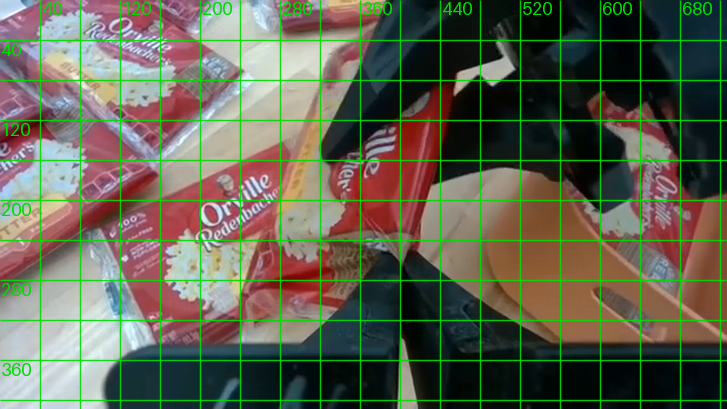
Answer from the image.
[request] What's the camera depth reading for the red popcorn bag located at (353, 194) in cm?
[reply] The photo places the red popcorn bag located at (353, 194) at a depth of 11.5 centimetres.
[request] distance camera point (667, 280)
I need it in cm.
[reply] The distance from the camera to point (667, 280) is 24.3 centimetres.
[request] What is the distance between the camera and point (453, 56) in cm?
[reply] The range from the camera to point (453, 56) is 11.0 centimetres.
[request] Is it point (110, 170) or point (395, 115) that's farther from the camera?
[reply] Between point (110, 170) and point (395, 115), the greater distance from the camera belongs to point (110, 170).
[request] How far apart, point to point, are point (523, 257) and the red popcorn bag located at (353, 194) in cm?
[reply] Measured point to point, point (523, 257) and the red popcorn bag located at (353, 194) are 14.7 centimetres apart.
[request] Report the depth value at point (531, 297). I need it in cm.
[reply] Point (531, 297) has a depth from the camera of 23.6 centimetres.
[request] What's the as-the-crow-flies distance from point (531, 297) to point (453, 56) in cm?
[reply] Going straight from point (531, 297) to point (453, 56) covers 18.1 centimetres.
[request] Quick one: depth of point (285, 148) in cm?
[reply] In this image, the depth of point (285, 148) is roughly 27.4 centimetres.
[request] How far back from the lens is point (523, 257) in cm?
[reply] The estimated depth of point (523, 257) from the camera is 22.0 centimetres.
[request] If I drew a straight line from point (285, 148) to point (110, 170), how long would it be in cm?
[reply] From point (285, 148) to point (110, 170) it is 11.4 centimetres.
